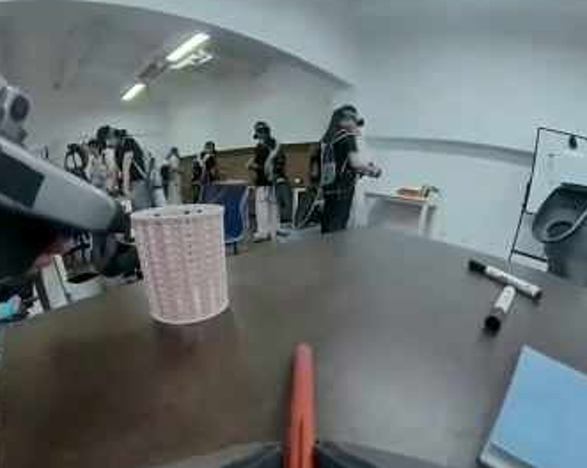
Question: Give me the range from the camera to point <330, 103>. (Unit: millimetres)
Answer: It's roughly 4042 mm from the lens.

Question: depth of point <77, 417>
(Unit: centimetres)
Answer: About 11.2 cm from the camera.

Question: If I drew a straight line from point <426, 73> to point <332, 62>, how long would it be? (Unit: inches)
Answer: About 43.9 in.

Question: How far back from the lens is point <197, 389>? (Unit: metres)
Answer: About 0.148 m.

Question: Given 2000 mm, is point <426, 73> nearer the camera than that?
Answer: nope

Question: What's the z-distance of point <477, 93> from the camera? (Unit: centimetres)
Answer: It's about 265.9 cm away.

